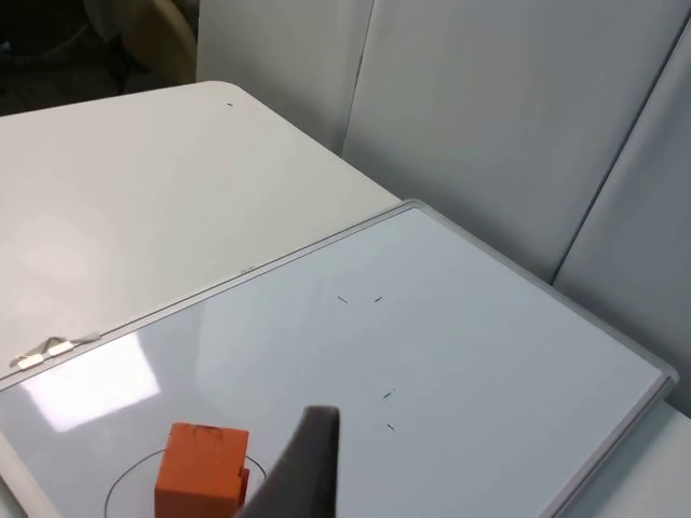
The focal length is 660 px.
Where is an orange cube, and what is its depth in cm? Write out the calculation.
Pixel: (202, 474)
Edges: (159, 470), (247, 470)
Span in pixels = 247 - 159 = 88 px
Actual span ≈ 5.6 cm
Depth = focal length × actual span / span in pixels = 660 × 5.6 / 88 = 42.0 cm
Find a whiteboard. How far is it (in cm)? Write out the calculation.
Pixel: (483, 396)
Edges: (67, 360), (656, 360)
Span in pixels = 656 - 67 = 589 px
Actual span ≈ 61.4 cm
Depth = focal length × actual span / span in pixels = 660 × 61.4 / 589 = 68.8 cm
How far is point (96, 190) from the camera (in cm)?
79.6
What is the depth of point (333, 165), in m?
0.959
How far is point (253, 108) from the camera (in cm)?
104.8
